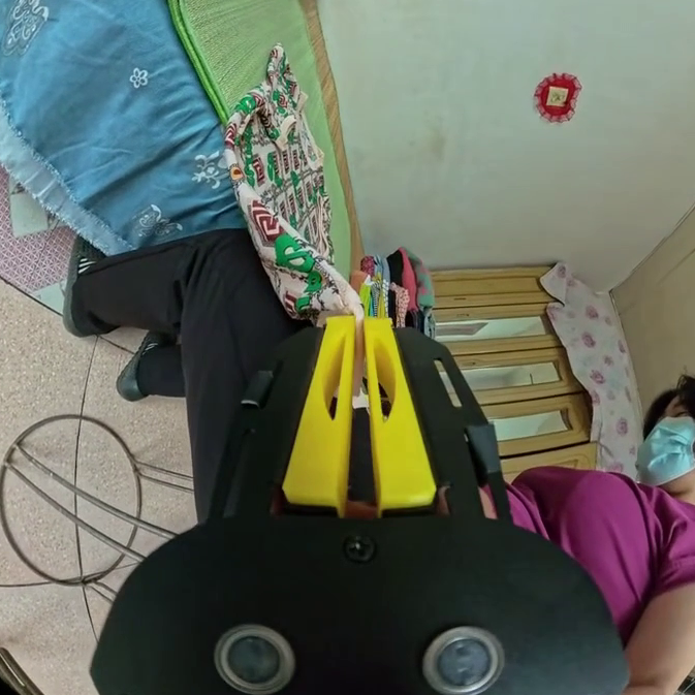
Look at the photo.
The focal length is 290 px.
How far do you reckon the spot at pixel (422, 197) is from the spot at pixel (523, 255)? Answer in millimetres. about 1340 mm
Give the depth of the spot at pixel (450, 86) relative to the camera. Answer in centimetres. about 116.1 cm
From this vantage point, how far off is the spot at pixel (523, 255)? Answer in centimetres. about 252.8 cm
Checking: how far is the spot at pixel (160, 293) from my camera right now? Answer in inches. about 18.9 in
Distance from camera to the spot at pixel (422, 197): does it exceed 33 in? yes
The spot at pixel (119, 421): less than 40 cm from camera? no
